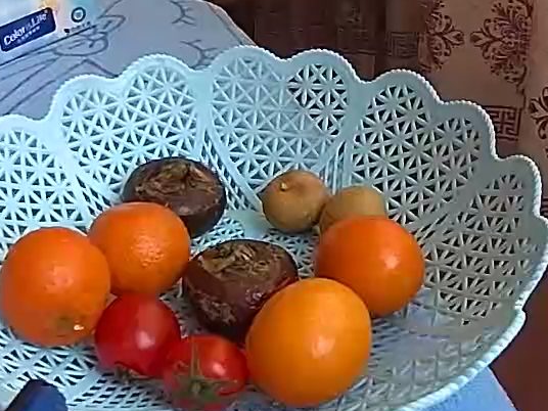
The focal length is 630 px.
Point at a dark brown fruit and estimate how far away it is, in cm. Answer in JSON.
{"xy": [236, 276], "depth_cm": 21.0}
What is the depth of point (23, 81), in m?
0.40
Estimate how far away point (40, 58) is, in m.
0.43
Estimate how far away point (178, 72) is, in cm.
28.7
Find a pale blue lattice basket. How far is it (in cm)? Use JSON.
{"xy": [254, 115], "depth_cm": 29.4}
